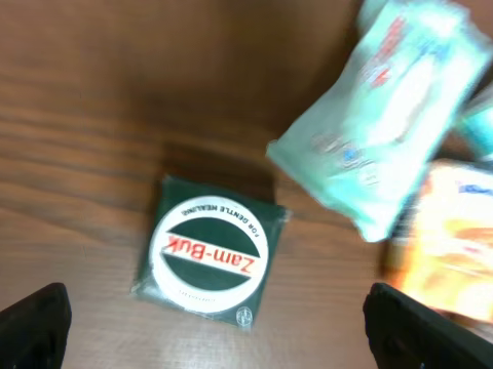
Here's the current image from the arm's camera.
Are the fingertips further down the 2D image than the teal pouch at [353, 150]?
yes
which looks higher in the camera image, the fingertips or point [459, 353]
the fingertips
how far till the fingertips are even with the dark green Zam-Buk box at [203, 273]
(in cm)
5.5 centimeters
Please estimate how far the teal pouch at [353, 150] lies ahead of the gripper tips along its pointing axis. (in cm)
7.7 centimeters
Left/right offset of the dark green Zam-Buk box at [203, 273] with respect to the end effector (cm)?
0.4 centimeters left
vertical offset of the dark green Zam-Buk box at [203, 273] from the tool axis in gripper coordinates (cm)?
3.7 centimeters down
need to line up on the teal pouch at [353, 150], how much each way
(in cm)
6.6 centimeters right, 1.8 centimeters up
